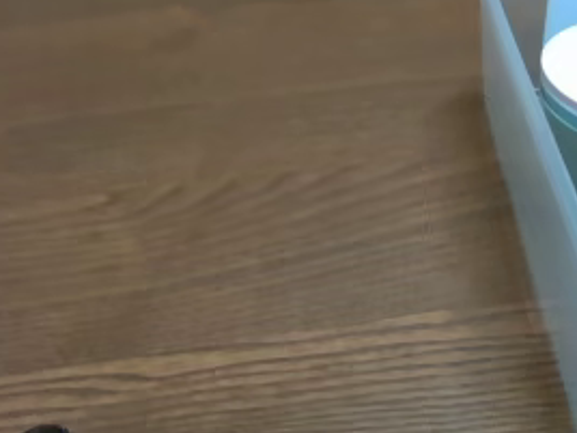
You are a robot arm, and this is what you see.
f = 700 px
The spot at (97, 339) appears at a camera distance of 12.9 inches.
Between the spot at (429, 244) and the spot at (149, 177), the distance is 6.6 inches.
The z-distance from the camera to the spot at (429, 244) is 13.6 inches.
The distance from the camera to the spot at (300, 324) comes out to 12.5 inches.
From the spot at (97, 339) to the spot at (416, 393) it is 5.6 inches.
